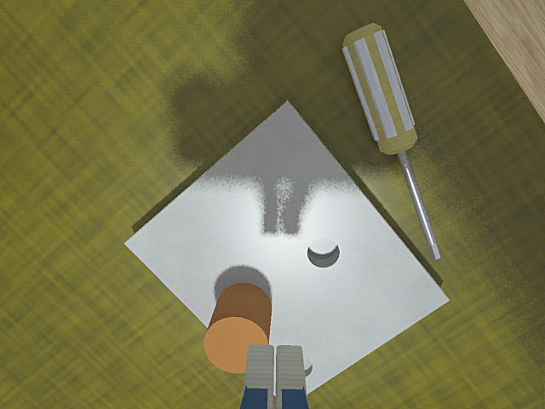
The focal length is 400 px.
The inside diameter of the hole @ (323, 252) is 1.9 cm.
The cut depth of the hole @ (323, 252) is 1.2 cm.
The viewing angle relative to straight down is 16°.
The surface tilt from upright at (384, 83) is 83°.
